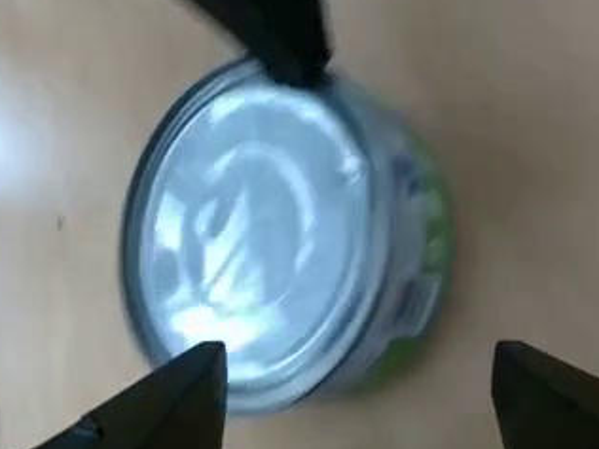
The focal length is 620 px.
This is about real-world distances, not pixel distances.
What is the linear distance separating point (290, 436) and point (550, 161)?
10.3 cm

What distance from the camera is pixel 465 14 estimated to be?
18.0cm

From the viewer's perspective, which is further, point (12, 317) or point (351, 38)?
point (12, 317)

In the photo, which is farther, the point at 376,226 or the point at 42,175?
the point at 42,175

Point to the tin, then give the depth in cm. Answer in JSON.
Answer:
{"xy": [258, 239], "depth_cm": 14.3}

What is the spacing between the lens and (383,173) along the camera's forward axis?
131 mm

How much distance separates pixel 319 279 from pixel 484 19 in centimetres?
9.4

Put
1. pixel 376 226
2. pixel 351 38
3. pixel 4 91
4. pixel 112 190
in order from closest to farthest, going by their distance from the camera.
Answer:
pixel 376 226
pixel 351 38
pixel 112 190
pixel 4 91

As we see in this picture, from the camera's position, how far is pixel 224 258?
0.482 feet

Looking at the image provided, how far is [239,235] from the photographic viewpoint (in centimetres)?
14.6

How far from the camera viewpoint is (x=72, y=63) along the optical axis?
257 millimetres

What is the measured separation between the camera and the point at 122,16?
0.25 m

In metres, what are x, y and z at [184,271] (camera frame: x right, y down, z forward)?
(-0.028, 0.012, 0.152)

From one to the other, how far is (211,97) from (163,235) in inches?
1.43

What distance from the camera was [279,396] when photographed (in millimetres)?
131

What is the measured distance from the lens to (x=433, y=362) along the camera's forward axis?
0.16 m

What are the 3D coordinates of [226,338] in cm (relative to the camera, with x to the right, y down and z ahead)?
(-1.7, 2.6, 14.2)
